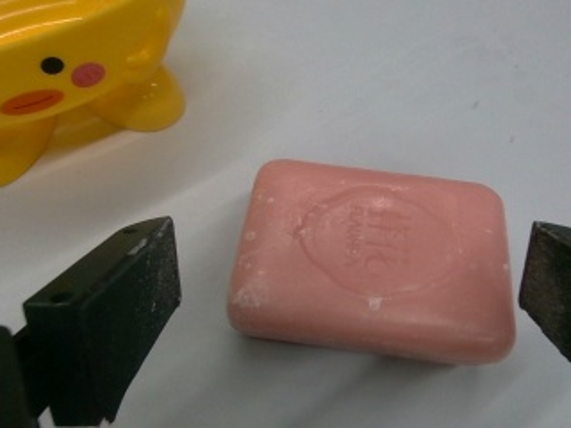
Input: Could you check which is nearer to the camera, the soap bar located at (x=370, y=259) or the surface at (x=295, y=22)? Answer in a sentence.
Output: That would be the soap bar located at (x=370, y=259).
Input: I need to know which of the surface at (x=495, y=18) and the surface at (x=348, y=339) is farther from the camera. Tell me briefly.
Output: Looks like the surface at (x=495, y=18).
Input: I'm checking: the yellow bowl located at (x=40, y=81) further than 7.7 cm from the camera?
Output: yes
